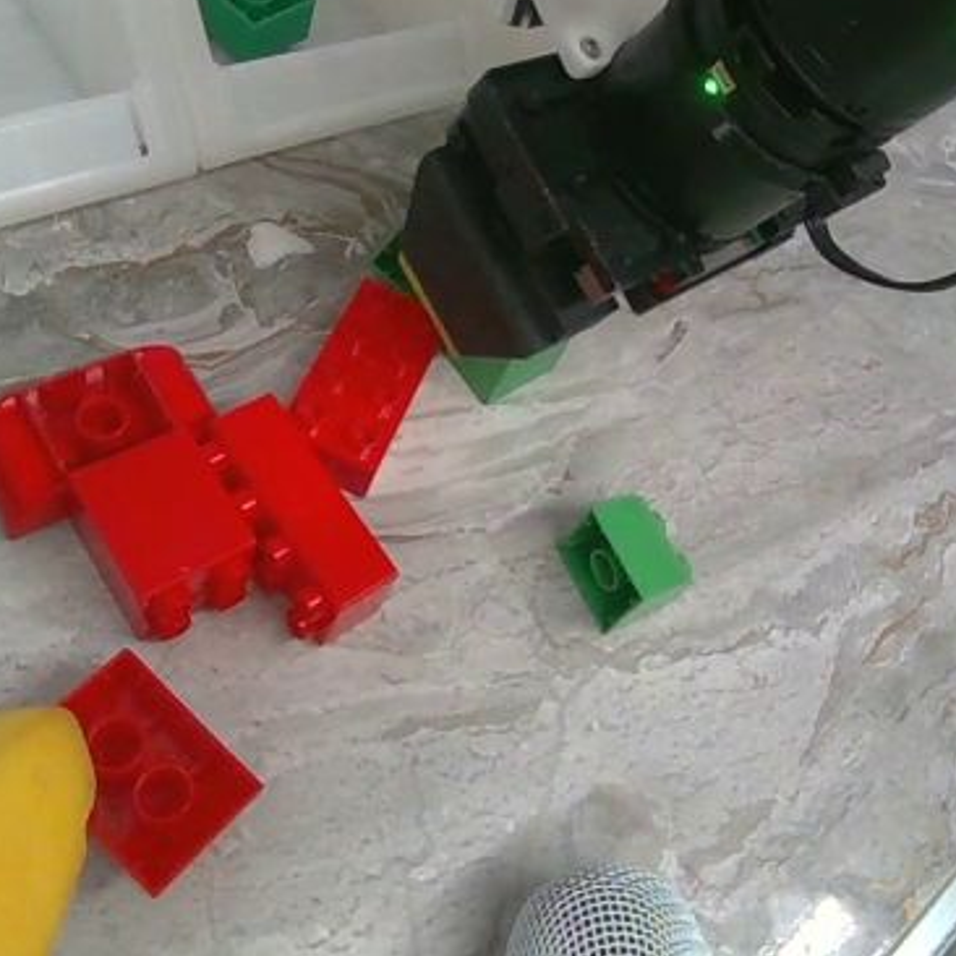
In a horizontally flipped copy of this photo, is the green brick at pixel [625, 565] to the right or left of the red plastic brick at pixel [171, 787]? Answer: left
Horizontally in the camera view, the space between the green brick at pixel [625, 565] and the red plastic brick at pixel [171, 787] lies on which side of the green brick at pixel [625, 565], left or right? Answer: left
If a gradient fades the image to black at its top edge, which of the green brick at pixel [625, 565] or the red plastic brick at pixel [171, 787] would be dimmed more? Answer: the green brick
